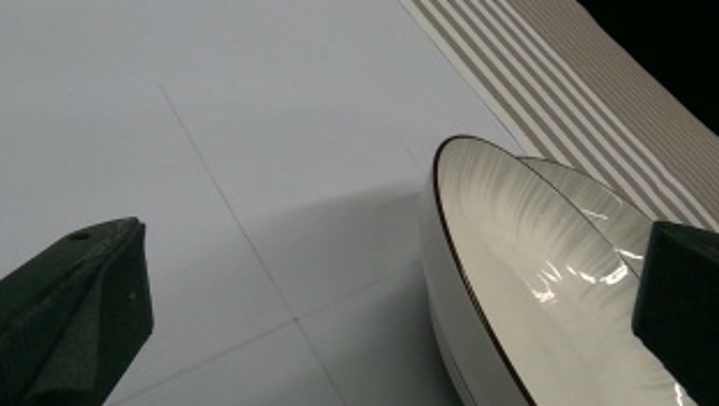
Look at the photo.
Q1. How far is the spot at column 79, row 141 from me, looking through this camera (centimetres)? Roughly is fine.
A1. 25 centimetres

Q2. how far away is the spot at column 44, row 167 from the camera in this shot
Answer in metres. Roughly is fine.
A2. 0.23 metres

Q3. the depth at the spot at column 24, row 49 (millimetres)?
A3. 257 millimetres

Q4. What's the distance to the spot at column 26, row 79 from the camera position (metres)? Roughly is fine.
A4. 0.25 metres

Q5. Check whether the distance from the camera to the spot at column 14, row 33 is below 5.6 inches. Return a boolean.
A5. false

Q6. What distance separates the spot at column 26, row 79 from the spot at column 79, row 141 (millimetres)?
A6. 40 millimetres

